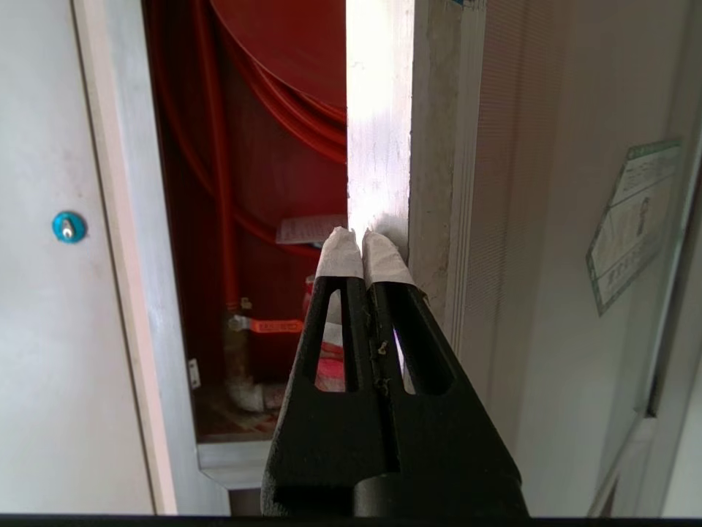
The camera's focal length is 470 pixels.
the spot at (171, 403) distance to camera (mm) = 580
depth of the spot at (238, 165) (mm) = 657
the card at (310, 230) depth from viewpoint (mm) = 600
